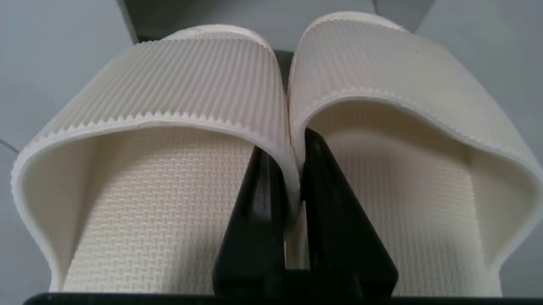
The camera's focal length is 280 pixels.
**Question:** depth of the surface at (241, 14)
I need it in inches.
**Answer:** 13.7 in.

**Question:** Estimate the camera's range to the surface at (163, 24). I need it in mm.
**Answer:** 358 mm.

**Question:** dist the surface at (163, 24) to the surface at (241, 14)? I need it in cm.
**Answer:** 10.3 cm.

